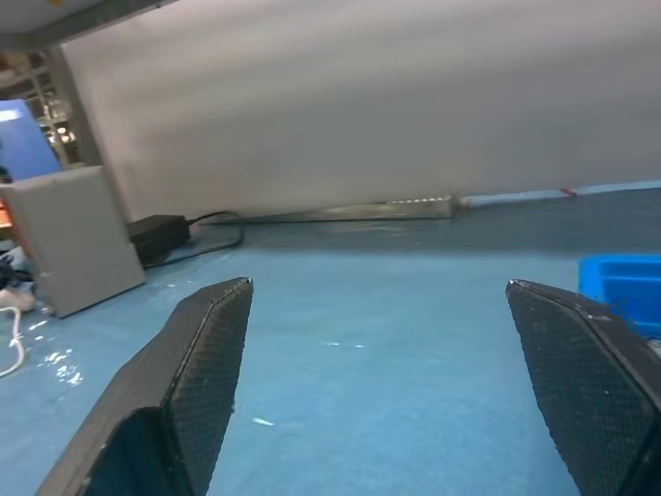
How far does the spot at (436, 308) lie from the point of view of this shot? It's about 39.4 centimetres away.
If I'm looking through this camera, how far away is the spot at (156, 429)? I'd say 6.1 centimetres.
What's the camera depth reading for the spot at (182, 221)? The camera is 78.1 centimetres from the spot at (182, 221).
